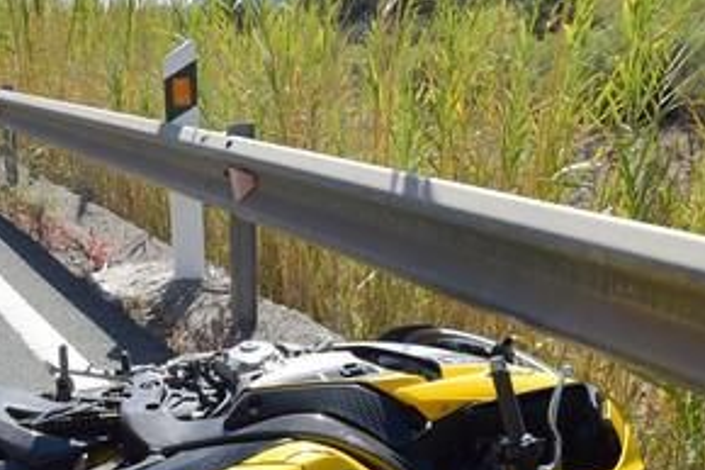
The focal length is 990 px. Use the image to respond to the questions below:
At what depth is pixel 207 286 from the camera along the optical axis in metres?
4.74

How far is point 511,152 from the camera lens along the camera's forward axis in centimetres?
397

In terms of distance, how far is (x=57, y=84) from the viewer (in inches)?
348

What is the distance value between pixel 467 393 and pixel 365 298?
6.89 feet

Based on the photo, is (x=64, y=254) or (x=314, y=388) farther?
(x=64, y=254)

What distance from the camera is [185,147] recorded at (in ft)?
14.3

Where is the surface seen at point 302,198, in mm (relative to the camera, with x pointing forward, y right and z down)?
(3721, -192, -131)

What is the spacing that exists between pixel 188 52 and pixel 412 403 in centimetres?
299

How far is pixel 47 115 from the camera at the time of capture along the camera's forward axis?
635 cm

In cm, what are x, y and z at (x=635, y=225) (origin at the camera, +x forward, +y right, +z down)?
(243, 63, -1)

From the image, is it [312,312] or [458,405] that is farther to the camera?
[312,312]

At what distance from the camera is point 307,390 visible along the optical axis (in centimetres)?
214

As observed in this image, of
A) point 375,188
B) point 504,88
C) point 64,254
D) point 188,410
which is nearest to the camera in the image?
point 188,410

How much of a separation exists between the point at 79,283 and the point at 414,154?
199 cm

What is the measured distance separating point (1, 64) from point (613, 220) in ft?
28.1

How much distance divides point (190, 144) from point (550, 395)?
2503 millimetres

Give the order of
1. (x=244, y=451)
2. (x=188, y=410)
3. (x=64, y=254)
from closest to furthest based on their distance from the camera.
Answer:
(x=244, y=451) < (x=188, y=410) < (x=64, y=254)

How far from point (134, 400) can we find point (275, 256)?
2.37 meters

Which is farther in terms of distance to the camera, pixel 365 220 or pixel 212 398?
pixel 365 220

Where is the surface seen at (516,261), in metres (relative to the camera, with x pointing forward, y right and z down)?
(2.80, 0.43, 0.08)

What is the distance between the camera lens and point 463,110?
4.24 metres

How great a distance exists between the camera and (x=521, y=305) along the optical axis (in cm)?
276

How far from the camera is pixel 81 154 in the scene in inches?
233
